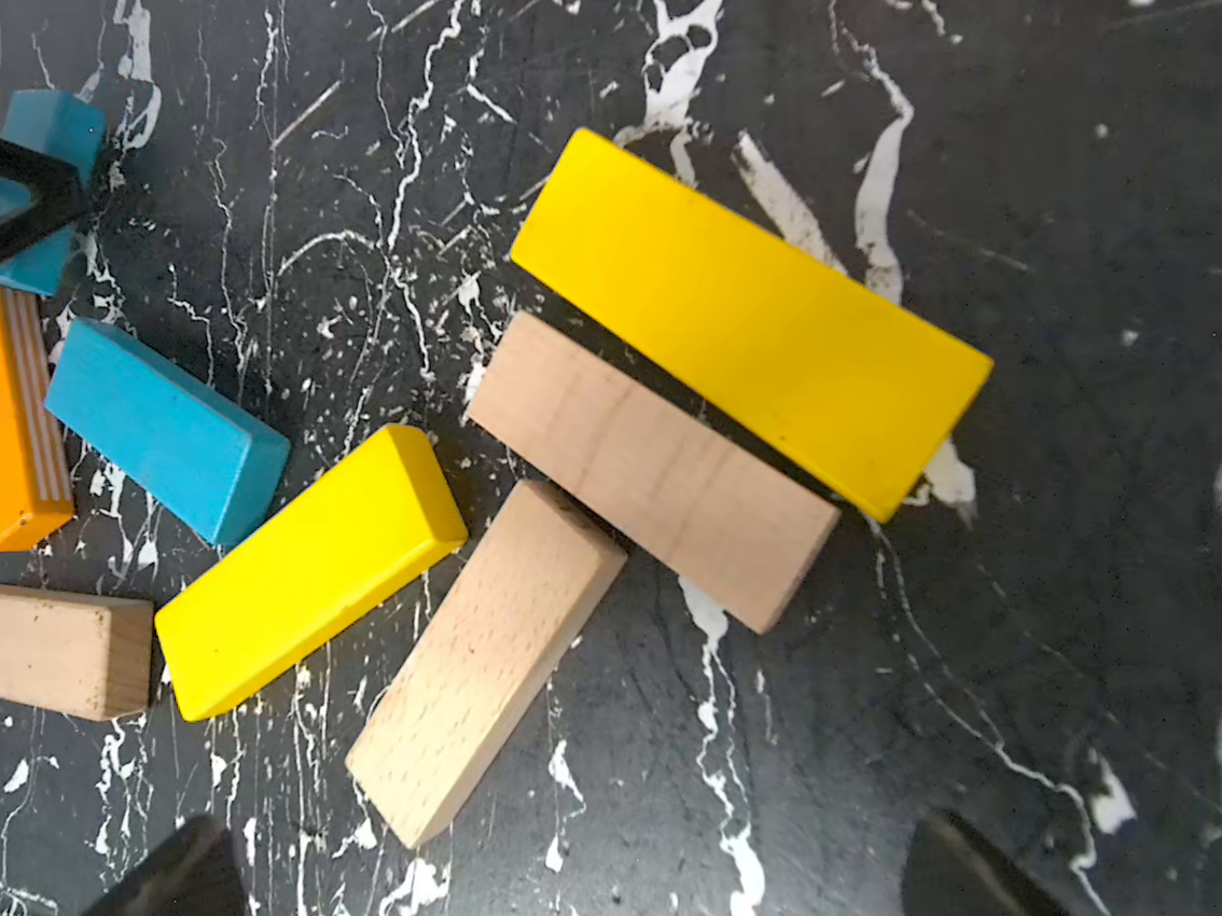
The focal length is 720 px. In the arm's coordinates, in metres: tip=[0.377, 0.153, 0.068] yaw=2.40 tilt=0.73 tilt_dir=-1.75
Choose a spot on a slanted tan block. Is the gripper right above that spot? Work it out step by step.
Slanted tan block: at (481, 658)
Where the gripper would land: (700, 743)
Offset right in the image ≈ -0.043 m
Offset up in the image ≈ 0.015 m
Image right, in the arm's axes = (cos(yaw), sin(yaw)) = (cos(2.40), sin(2.40)) = (-0.737, 0.675)
Image up, in the arm's axes = (-sin(yaw), cos(yaw)) = (-0.675, -0.737)
Move = offset right × image right + offset up × image up = -0.043 × (-0.737, 0.675) + 0.015 × (-0.675, -0.737) = (0.022, -0.040) m
Target = tip + move = (0.377, 0.153) + (0.022, -0.040) = (0.399, 0.113) m
Distance to move = √(0.022² + (-0.040)²) = 0.046 m
Lined up (within 0.02 m)? 0.046 ≥ 0.02, so no
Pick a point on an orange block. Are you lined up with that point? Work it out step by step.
Orange block: at (7, 412)
Where the gripper would land: (700, 743)
Offset right in the image ≈ -0.229 m
Offset up in the image ≈ 0.077 m
Image right, in the arm's axes = (cos(yaw), sin(yaw)) = (cos(2.40), sin(2.40)) = (-0.737, 0.675)
Image up, in the arm's axes = (-sin(yaw), cos(yaw)) = (-0.675, -0.737)
Move = offset right × image right + offset up × image up = -0.229 × (-0.737, 0.675) + 0.077 × (-0.675, -0.737) = (0.117, -0.211) m
Target = tip + move = (0.377, 0.153) + (0.117, -0.211) = (0.494, -0.058) m
Distance to move = √(0.117² + (-0.211)²) = 0.241 m
Lined up (within 0.02 m)? 0.241 ≥ 0.02, so no
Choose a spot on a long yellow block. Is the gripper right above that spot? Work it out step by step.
Long yellow block: at (752, 318)
Where the gripper would land: (700, 743)
Offset right in the image ≈ 0.017 m
Offset up in the image ≈ 0.075 m
Image right, in the arm's axes = (cos(yaw), sin(yaw)) = (cos(2.40), sin(2.40)) = (-0.737, 0.675)
Image up, in the arm's axes = (-sin(yaw), cos(yaw)) = (-0.675, -0.737)
Move = offset right × image right + offset up × image up = 0.017 × (-0.737, 0.675) + 0.075 × (-0.675, -0.737) = (-0.063, -0.044) m
Target = tip + move = (0.377, 0.153) + (-0.063, -0.044) = (0.314, 0.109) m
Distance to move = √((-0.063)² + (-0.044)²) = 0.077 m
Lined up (within 0.02 m)? 0.077 ≥ 0.02, so no
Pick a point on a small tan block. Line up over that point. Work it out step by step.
Small tan block: at (46, 651)
Where the gripper would land: (700, 743)
Offset right in the image ≈ -0.197 m
Offset up in the image ≈ 0.007 m
Image right, in the arm's axes = (cos(yaw), sin(yaw)) = (cos(2.40), sin(2.40)) = (-0.737, 0.675)
Image up, in the arm's axes = (-sin(yaw), cos(yaw)) = (-0.675, -0.737)
Move = offset right × image right + offset up × image up = -0.197 × (-0.737, 0.675) + 0.007 × (-0.675, -0.737) = (0.140, -0.138) m
Target = tip + move = (0.377, 0.153) + (0.140, -0.138) = (0.517, 0.015) m
Distance to move = √(0.140² + (-0.138)²) = 0.197 m
Lined up already (within 0.02 m)? 0.197 ≥ 0.02, so no
